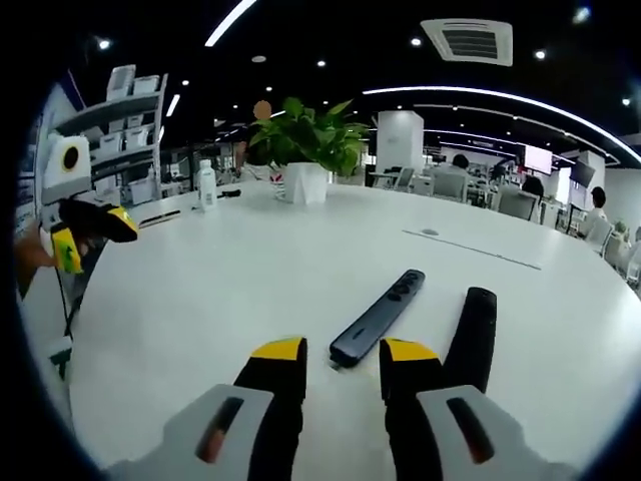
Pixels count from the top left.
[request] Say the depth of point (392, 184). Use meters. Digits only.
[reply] 3.260
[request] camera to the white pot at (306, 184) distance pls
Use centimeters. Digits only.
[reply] 61.3
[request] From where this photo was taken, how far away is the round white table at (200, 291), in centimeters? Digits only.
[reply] 19.9
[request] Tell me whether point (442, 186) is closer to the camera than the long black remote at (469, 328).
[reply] nope
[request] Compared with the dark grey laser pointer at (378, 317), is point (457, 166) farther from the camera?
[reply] yep
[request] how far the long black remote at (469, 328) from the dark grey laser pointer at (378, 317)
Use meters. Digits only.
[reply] 0.080
